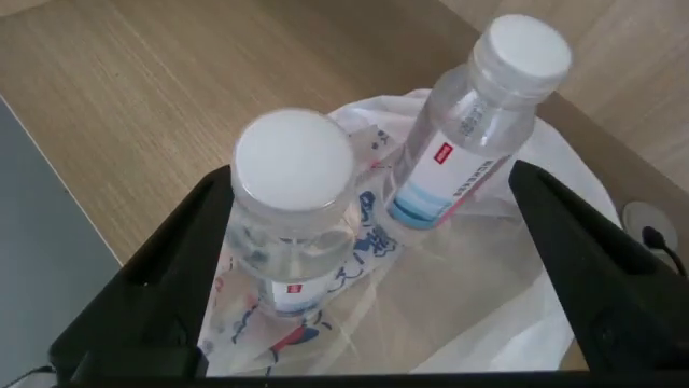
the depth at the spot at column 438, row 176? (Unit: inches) Roughly 8.2 inches
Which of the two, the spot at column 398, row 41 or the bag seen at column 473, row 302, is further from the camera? The spot at column 398, row 41
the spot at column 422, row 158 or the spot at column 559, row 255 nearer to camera The spot at column 559, row 255
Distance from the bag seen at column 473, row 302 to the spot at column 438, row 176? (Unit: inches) Roughly 5.9 inches
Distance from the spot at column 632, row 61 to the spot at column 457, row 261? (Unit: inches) Roughly 10.5 inches
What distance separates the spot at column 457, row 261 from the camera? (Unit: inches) Roughly 12.5 inches
